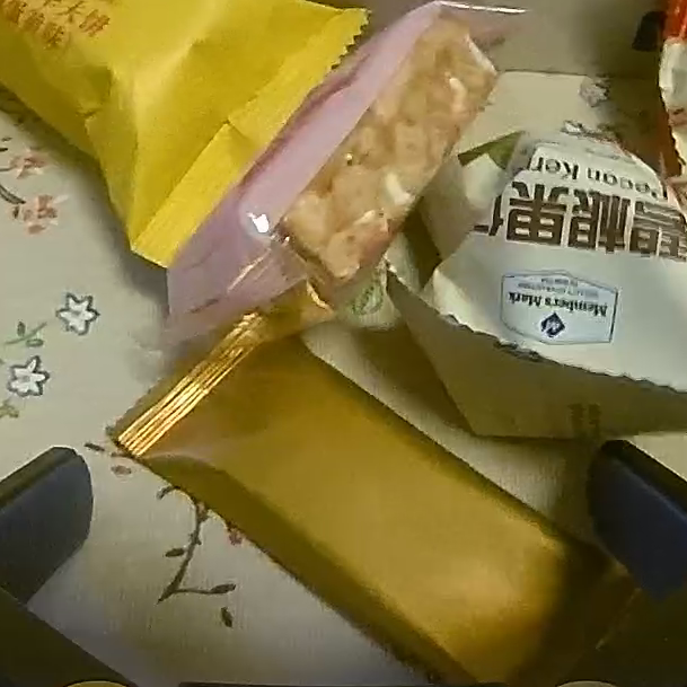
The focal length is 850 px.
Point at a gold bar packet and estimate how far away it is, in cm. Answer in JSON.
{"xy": [378, 513], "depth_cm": 15.2}
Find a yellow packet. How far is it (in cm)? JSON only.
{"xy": [116, 49], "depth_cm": 17.1}
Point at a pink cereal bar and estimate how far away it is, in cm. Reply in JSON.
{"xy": [354, 165], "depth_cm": 15.3}
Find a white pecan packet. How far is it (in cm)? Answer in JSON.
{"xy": [580, 288], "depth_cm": 13.6}
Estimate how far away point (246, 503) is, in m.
0.16
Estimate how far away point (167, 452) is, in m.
0.16
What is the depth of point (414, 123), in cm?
16.4
